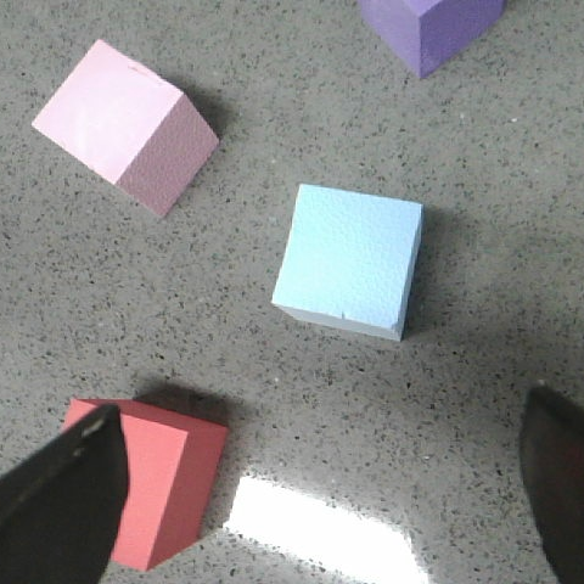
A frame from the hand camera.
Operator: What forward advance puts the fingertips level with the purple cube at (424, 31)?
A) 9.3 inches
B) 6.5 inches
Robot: A
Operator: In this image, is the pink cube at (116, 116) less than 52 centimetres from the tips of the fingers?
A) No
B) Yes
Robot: B
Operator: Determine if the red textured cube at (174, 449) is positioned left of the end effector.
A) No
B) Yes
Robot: B
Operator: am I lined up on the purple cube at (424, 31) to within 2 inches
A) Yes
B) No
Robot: B
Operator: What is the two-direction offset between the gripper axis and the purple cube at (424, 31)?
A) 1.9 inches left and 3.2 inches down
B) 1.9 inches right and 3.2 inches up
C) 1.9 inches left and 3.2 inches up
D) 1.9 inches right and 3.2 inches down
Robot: B
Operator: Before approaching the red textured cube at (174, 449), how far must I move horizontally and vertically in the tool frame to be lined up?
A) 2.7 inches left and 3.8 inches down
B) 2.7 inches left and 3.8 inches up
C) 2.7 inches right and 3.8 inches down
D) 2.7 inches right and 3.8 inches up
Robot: A
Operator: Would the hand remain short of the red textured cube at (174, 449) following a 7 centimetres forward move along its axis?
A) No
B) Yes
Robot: B
